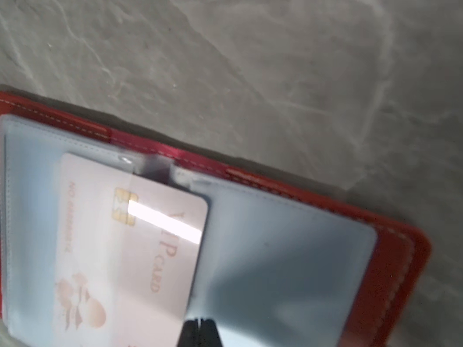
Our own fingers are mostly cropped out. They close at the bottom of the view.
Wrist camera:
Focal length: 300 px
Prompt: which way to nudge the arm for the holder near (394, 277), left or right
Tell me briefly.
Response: Hmm, right.

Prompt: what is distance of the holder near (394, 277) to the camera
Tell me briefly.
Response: Somewhere near 8.5 cm.

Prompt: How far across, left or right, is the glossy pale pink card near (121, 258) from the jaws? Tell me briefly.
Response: Estimate: 2.6 cm to the left.

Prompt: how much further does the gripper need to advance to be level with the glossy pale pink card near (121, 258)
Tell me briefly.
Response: Roughly 2.2 cm ahead of the tips.

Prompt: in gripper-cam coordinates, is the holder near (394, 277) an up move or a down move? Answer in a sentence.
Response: That's a move up.

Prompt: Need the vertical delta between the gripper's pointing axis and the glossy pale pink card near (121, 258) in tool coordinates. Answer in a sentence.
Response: It's 1.0 cm up.

